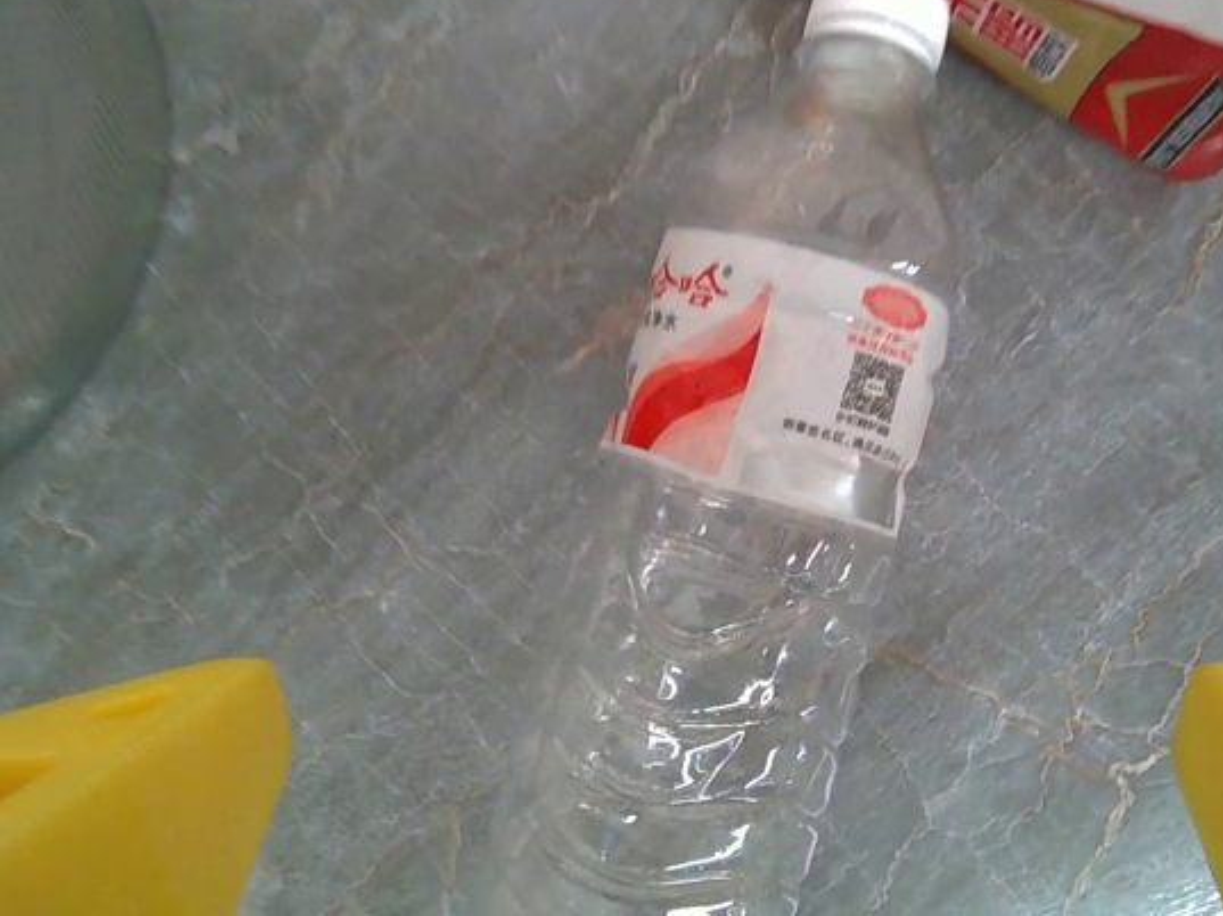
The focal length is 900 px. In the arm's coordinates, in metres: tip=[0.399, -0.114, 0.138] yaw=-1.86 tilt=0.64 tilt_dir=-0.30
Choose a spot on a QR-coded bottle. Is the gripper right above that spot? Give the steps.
QR-coded bottle: at (675, 762)
Spot straight below the gripper: (731, 637)
Error right in the image ≈ -0.010 m
Error up in the image ≈ -0.021 m
Image right, in the arm's axes = (cos(yaw), sin(yaw)) = (cos(-1.86), sin(-1.86)) = (-0.285, -0.958)
Image up, in the arm's axes = (-sin(yaw), cos(yaw)) = (0.958, -0.285)
Move = error right · image right + error up · image up = -0.010 · (-0.285, -0.958) + (-0.021) · (0.958, -0.285) = (-0.017, 0.016) m
Target = tip + move = (0.399, -0.114) + (-0.017, 0.016) = (0.382, -0.098) m
Distance to move = √((-0.017)² + 0.016²) = 0.023 m
Lined up (within 0.02 m)? 0.023 ≥ 0.02, so no
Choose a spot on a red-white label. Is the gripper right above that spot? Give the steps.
Red-white label: at (782, 363)
Spot straight below the gripper: (731, 637)
Error right in the image ≈ 0.009 m
Error up in the image ≈ 0.049 m
Image right, in the arm's axes = (cos(yaw), sin(yaw)) = (cos(-1.86), sin(-1.86)) = (-0.285, -0.958)
Image up, in the arm's axes = (-sin(yaw), cos(yaw)) = (0.958, -0.285)
Move = error right · image right + error up · image up = 0.009 · (-0.285, -0.958) + 0.049 · (0.958, -0.285) = (0.044, -0.023) m
Target = tip + move = (0.399, -0.114) + (0.044, -0.023) = (0.443, -0.137) m
Distance to move = √(0.044² + (-0.023)²) = 0.050 m
Lined up (within 0.02 m)? 0.050 ≥ 0.02, so no
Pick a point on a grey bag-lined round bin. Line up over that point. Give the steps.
Grey bag-lined round bin: at (83, 85)
Spot straight below the gripper: (731, 637)
Error right in the image ≈ -0.156 m
Error up in the image ≈ 0.128 m
Image right, in the arm's axes = (cos(yaw), sin(yaw)) = (cos(-1.86), sin(-1.86)) = (-0.285, -0.958)
Image up, in the arm's axes = (-sin(yaw), cos(yaw)) = (0.958, -0.285)
Move = error right · image right + error up · image up = -0.156 · (-0.285, -0.958) + 0.128 · (0.958, -0.285) = (0.167, 0.113) m
Target = tip + move = (0.399, -0.114) + (0.167, 0.113) = (0.566, -0.001) m
Distance to move = √(0.167² + 0.113²) = 0.202 m
Lined up to begin with (within 0.02 m)? 0.202 ≥ 0.02, so no
